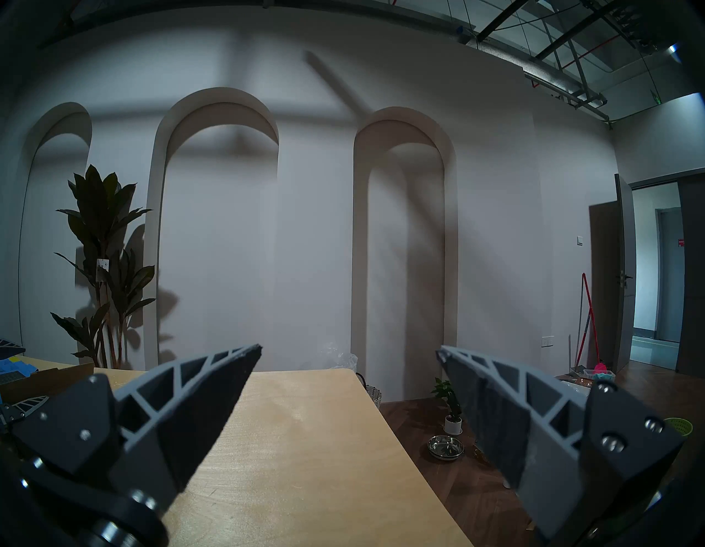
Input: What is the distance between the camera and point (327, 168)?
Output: About 173.1 cm from the camera.
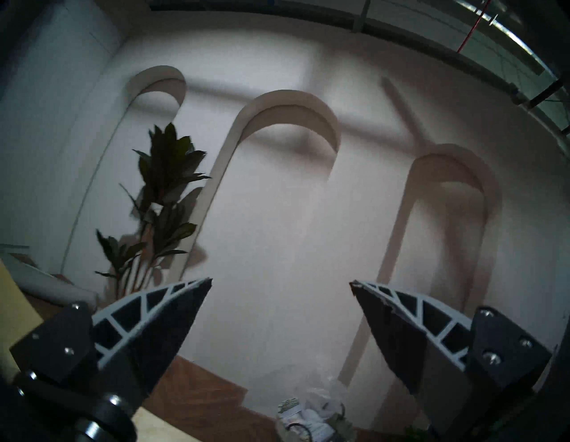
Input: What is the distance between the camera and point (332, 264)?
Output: About 134.8 cm from the camera.
